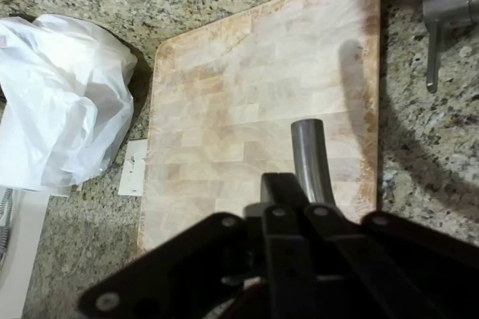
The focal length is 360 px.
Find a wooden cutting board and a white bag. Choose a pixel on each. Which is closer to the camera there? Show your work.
Wooden cutting board: at (274, 67), depth: about 46.0 cm
White bag: at (64, 63), depth: about 60.1 cm
Depths: 46.0 < 60.1
Closer: wooden cutting board
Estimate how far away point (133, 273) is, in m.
0.095
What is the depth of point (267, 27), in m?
0.477
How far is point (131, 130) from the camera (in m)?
0.747
